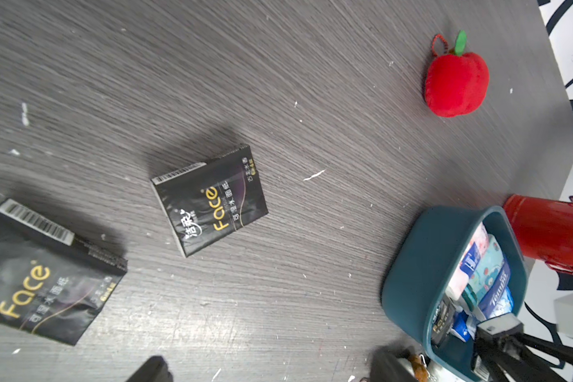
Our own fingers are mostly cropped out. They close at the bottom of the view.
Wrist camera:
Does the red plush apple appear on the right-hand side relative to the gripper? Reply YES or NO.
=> YES.
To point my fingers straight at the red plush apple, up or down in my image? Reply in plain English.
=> Shift up, then it points at the red plush apple.
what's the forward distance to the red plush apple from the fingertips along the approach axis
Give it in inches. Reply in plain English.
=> About 8.7 inches.
